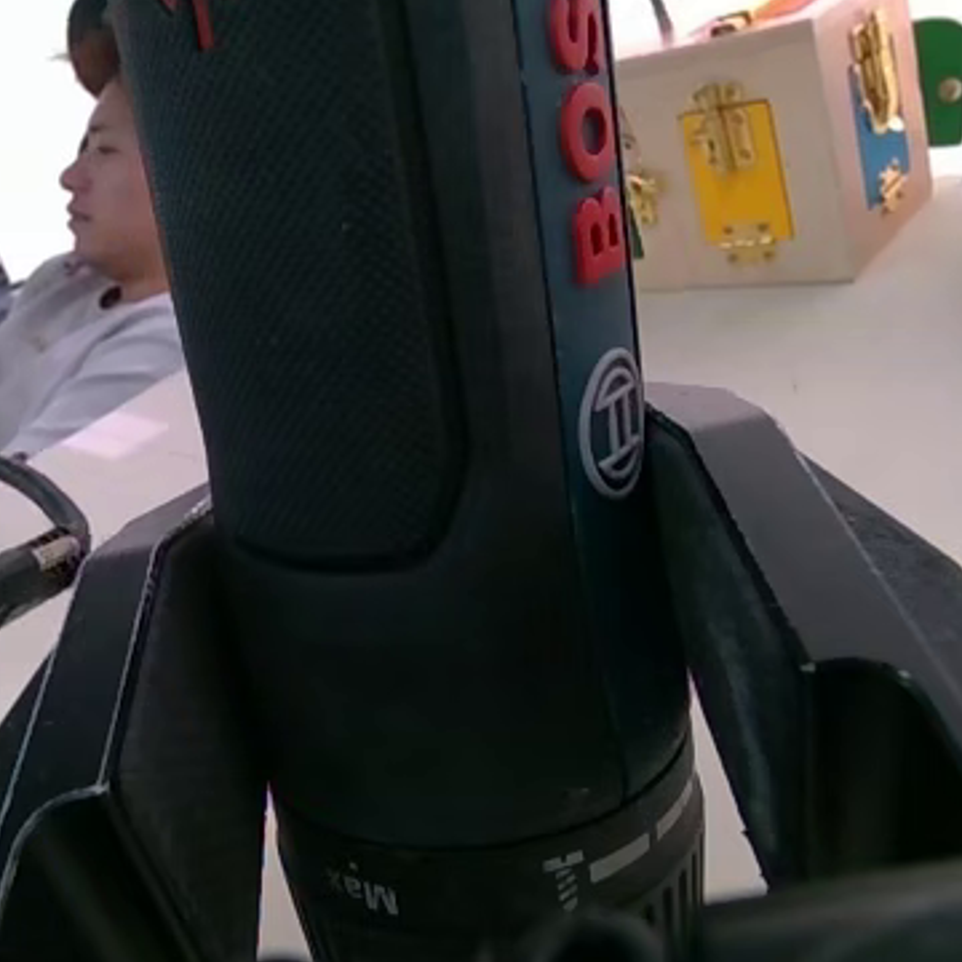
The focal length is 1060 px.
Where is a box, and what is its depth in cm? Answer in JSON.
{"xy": [773, 126], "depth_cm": 49.7}
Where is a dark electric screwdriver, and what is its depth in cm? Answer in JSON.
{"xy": [362, 22], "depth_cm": 6.3}
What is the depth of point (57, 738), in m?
0.065
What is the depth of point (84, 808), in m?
0.061
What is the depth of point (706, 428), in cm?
7.7
